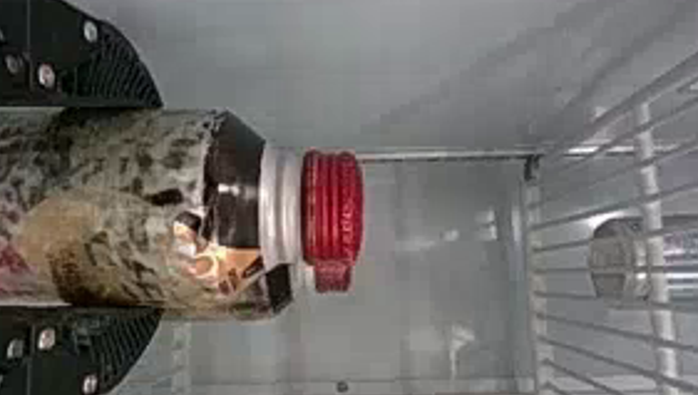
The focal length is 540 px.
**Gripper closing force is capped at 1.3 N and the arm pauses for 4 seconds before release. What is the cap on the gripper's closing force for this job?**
1.3 N

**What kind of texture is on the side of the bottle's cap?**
Raised ridges

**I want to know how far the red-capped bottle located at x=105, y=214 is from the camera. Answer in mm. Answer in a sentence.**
The camera is 148 mm from the red-capped bottle located at x=105, y=214.

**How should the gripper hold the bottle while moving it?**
Firmly around the body, without crushing it

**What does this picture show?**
A black gripper is holding a patterned bottle on its side, with a white wire rack and another object in the background.

